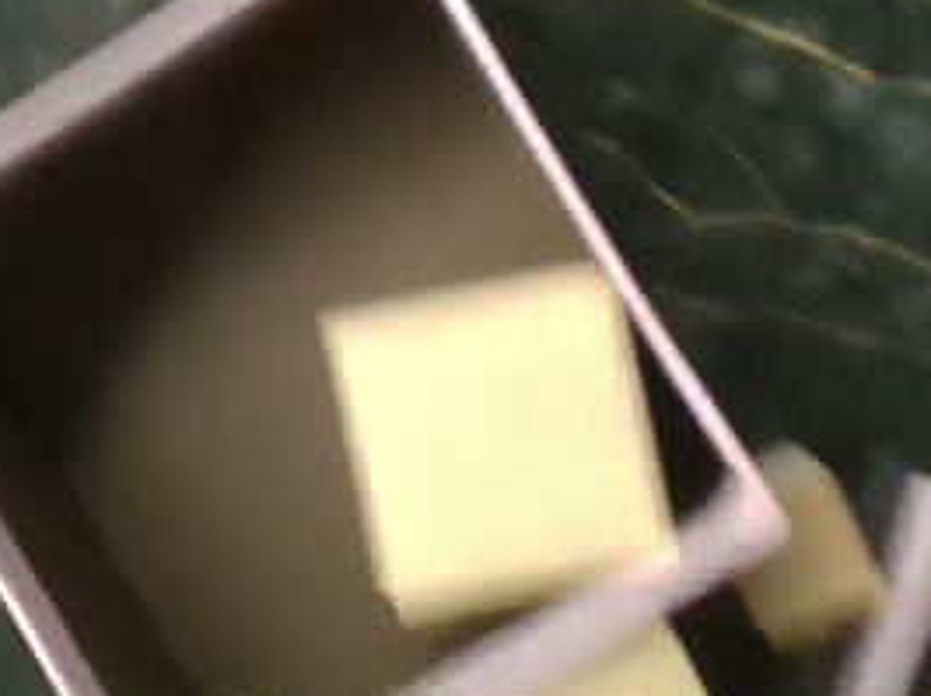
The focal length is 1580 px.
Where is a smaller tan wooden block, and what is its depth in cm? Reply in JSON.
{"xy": [484, 372], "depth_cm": 32.8}
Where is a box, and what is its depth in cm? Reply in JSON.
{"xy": [281, 166], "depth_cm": 38.4}
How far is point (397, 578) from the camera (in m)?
0.329
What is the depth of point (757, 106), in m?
0.379
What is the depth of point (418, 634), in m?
0.387
